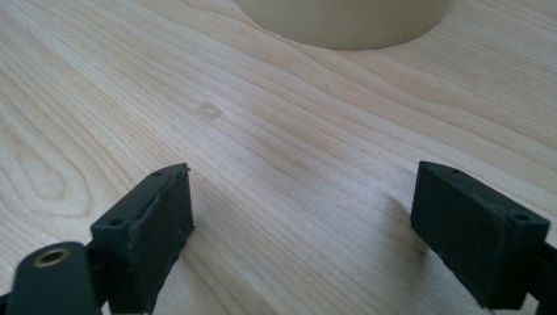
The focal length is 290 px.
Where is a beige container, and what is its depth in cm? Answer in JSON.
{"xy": [342, 22], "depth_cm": 13.2}
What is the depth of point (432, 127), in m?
0.121
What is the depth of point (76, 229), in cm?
10.0
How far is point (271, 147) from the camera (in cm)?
11.6
